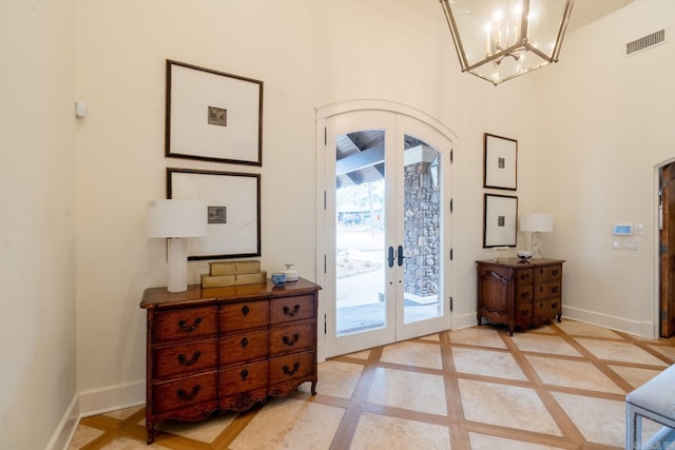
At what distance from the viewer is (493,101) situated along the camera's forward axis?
15.2ft

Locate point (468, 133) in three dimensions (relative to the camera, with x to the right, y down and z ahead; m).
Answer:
(1.83, -1.28, 4.35)

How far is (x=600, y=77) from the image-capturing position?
444 centimetres

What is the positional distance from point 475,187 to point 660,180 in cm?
220

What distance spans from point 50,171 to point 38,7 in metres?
0.86

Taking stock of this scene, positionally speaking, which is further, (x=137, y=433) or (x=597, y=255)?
(x=597, y=255)

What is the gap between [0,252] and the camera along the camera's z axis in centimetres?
128

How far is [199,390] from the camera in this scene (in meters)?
2.16

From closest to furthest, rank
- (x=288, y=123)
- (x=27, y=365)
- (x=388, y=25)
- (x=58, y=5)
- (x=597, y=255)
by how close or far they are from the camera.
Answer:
1. (x=27, y=365)
2. (x=58, y=5)
3. (x=288, y=123)
4. (x=388, y=25)
5. (x=597, y=255)

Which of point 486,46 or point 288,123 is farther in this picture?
point 288,123

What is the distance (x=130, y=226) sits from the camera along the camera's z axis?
8.01 feet

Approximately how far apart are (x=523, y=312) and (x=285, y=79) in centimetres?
405

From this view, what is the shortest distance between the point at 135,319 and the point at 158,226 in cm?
88

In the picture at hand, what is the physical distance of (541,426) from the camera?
86.7 inches

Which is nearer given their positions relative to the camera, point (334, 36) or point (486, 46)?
point (486, 46)

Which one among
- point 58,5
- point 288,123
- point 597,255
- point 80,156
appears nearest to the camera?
point 58,5

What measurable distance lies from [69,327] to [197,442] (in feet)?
3.87

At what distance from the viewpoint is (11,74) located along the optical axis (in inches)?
54.4

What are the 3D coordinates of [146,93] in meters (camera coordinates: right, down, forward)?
(-1.53, -1.06, 2.50)

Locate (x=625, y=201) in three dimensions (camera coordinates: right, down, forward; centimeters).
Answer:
(387, -31, 419)

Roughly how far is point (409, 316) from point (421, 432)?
182 centimetres

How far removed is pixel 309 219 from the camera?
10.5 feet

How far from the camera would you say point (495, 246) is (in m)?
4.63
